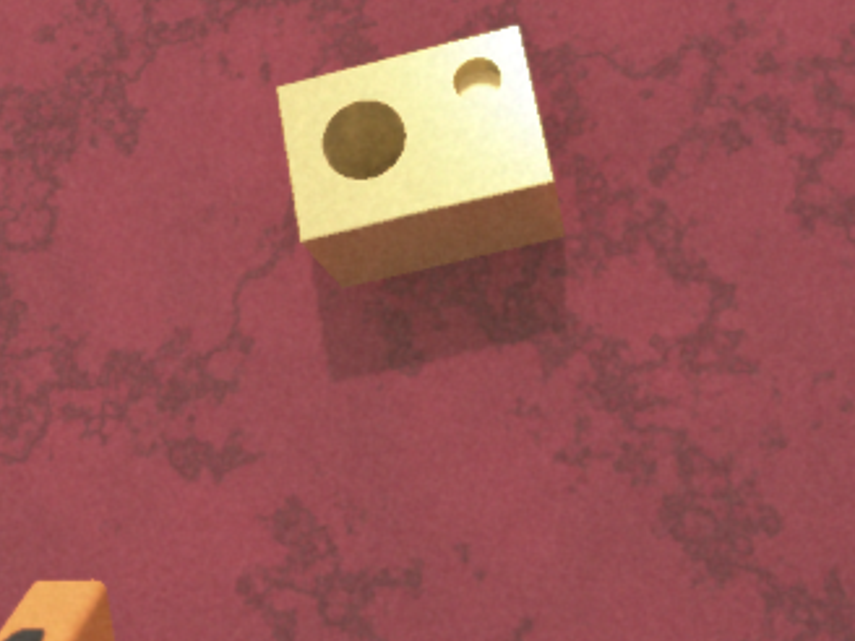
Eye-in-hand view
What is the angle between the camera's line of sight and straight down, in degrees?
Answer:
18
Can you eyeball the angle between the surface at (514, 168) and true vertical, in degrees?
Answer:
90
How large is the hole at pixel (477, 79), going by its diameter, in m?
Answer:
0.014
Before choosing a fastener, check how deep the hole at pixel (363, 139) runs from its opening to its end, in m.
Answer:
0.044
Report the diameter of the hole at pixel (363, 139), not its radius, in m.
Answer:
0.025
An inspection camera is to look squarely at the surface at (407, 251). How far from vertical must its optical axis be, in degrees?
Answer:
90
